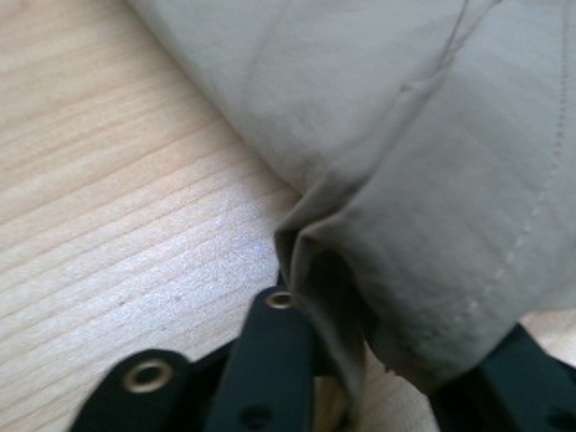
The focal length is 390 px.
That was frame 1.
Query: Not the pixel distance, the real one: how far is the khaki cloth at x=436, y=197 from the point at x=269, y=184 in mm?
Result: ~70 millimeters
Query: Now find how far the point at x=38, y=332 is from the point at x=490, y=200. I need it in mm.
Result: ~118 millimeters
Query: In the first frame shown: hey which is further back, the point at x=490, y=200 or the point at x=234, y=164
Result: the point at x=234, y=164
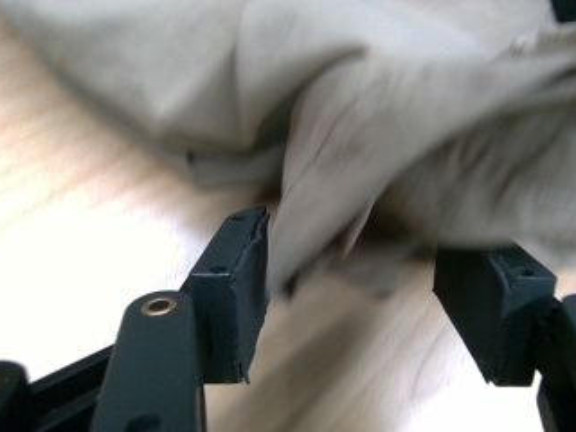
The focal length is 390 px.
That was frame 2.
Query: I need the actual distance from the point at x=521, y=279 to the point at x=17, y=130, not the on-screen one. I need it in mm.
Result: ~165 millimeters
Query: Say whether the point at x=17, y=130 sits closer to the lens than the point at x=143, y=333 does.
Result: nope
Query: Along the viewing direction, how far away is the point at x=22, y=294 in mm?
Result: ~121 millimeters
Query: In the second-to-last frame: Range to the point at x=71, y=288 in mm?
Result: ~116 millimeters
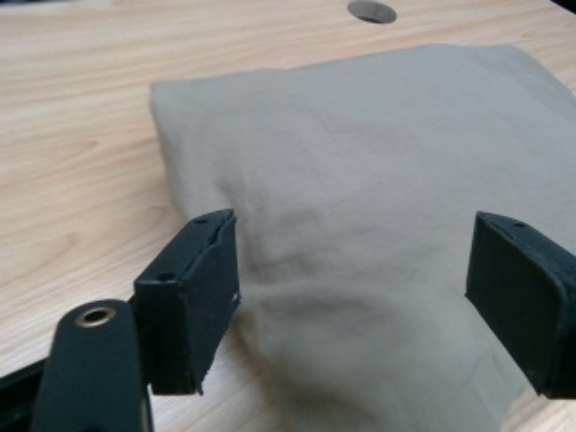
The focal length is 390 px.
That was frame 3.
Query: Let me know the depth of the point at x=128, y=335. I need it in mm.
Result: ~64 millimeters
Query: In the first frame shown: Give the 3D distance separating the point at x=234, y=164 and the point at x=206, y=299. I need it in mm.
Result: ~47 millimeters
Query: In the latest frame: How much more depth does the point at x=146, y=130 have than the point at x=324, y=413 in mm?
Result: ~107 millimeters
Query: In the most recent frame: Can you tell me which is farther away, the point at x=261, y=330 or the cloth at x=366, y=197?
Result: the cloth at x=366, y=197
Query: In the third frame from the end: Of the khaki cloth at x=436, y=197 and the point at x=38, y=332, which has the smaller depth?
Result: the khaki cloth at x=436, y=197
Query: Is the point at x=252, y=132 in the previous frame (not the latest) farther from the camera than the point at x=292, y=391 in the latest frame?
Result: nope
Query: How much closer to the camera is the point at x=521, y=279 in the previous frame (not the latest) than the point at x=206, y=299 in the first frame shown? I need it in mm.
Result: 47 millimeters
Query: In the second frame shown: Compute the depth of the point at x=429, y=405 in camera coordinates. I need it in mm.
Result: ~115 millimeters
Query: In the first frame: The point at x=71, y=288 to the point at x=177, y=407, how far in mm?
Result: ~74 millimeters
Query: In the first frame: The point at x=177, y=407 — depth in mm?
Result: ~58 millimeters
